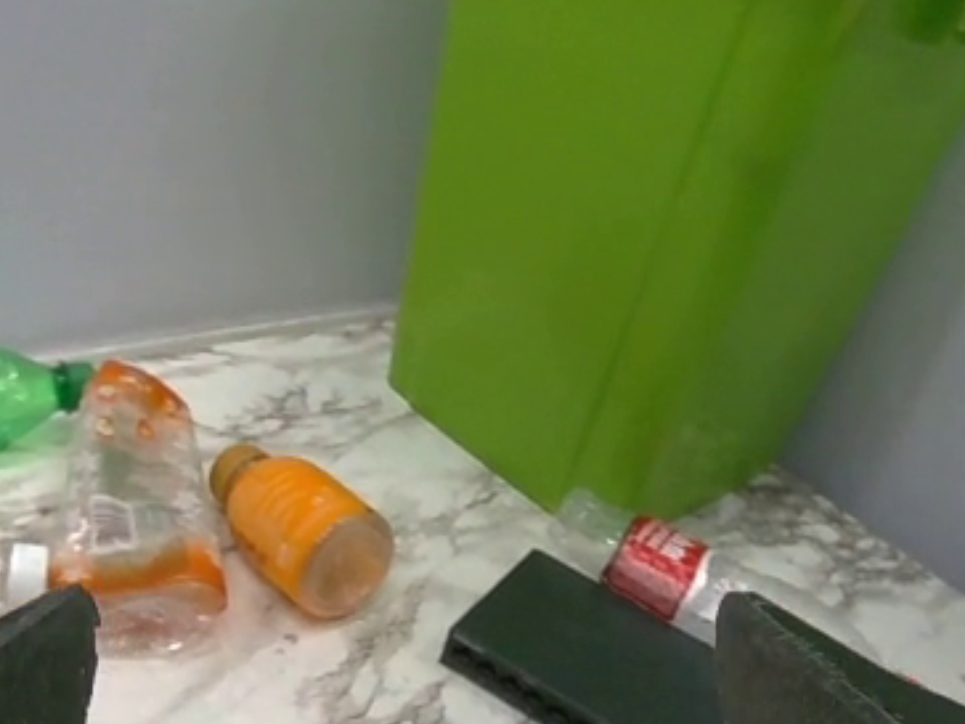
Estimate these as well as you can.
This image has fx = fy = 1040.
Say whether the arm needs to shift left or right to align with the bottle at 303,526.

left

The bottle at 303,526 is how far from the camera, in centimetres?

53.0

